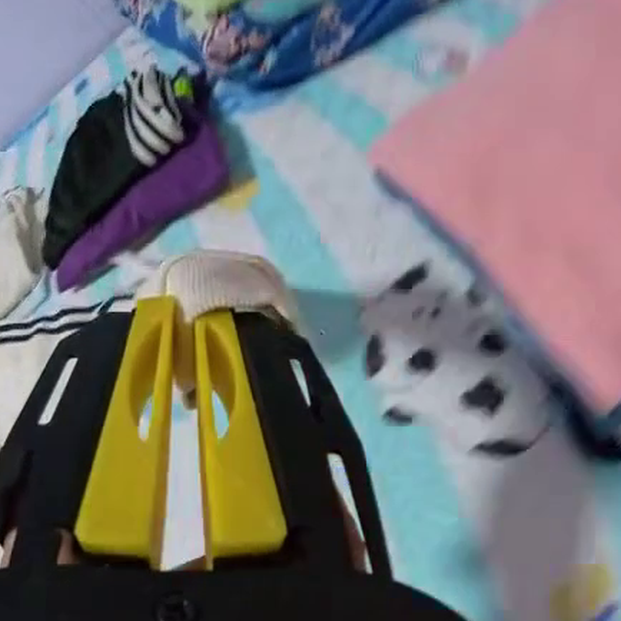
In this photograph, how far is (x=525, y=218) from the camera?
0.259 meters

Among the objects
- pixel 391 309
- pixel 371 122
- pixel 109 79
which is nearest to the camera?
pixel 391 309

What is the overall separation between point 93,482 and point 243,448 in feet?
0.095

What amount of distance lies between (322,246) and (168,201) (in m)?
0.211

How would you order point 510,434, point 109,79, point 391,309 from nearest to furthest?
point 510,434
point 391,309
point 109,79

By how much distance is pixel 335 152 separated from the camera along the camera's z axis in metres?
0.474

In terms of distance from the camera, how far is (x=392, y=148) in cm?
35.8

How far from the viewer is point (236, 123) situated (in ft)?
1.841

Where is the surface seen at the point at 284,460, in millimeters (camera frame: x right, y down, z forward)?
(-4, 28, 74)

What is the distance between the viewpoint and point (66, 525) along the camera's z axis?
0.172 feet

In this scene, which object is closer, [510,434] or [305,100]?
[510,434]

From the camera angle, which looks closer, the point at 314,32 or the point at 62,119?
the point at 314,32

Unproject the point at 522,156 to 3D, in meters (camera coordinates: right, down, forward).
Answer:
(0.164, -0.109, 0.277)

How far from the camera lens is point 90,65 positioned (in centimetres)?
98.2

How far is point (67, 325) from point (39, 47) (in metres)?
1.080

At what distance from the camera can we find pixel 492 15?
0.475 metres

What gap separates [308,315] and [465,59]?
393mm

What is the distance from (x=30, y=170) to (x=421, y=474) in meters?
1.075

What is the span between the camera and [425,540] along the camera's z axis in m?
0.273

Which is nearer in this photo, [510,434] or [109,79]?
[510,434]

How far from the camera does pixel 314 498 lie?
6.9 cm

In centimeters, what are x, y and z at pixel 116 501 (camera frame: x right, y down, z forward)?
(-3.1, 3.3, 5.9)

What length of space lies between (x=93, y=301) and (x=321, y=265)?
0.326 metres
